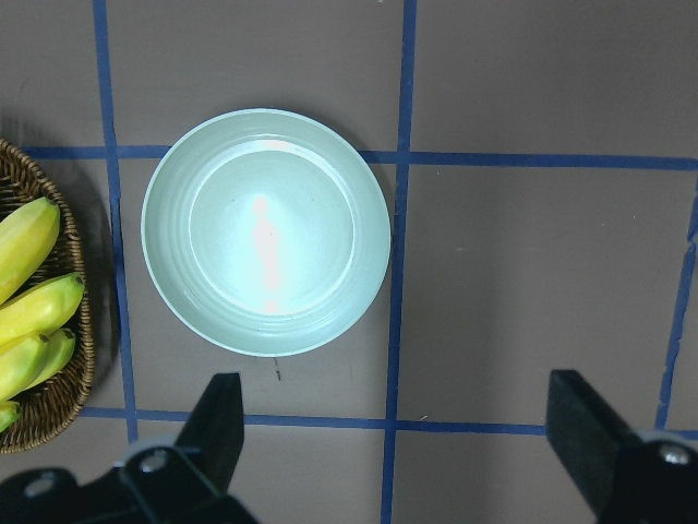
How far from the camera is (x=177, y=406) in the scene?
46.5 cm

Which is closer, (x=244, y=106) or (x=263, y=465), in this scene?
(x=244, y=106)

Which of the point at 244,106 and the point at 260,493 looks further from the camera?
the point at 260,493

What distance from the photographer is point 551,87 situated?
0.40 meters

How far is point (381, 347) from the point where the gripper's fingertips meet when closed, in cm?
28.9

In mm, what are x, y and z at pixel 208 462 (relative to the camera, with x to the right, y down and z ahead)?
(-33, 45, 113)

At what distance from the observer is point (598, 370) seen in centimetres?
44.3

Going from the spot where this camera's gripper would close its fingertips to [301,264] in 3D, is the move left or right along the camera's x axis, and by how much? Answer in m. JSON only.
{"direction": "left", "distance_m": 0.058}

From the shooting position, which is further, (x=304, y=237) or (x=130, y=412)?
(x=130, y=412)

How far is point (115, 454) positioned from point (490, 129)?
0.45 m

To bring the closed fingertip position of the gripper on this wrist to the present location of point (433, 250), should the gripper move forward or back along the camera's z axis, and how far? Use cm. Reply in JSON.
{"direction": "forward", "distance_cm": 26.6}

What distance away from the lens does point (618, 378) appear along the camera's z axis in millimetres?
444

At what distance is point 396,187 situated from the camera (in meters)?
0.41

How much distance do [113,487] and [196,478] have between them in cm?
1.6

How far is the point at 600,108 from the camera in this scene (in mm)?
397

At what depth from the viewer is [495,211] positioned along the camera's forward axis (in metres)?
0.42

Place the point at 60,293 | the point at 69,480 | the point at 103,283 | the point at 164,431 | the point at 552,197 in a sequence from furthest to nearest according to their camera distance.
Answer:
the point at 164,431 > the point at 103,283 > the point at 552,197 > the point at 60,293 > the point at 69,480

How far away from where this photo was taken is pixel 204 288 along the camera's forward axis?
42.8cm

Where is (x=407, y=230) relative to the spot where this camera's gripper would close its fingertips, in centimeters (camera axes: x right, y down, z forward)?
(2.9, -6.3, 26.3)

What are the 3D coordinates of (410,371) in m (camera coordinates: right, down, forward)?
(0.046, 0.098, 0.449)

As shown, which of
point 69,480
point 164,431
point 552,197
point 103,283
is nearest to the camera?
point 69,480

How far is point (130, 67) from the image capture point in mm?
402

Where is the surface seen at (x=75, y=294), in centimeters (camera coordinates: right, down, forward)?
(-21.2, 2.6, 38.4)

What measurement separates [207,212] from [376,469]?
0.910ft

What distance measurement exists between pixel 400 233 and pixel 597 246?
0.16 m

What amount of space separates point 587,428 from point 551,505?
42.1 centimetres

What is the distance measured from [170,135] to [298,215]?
4.77 inches
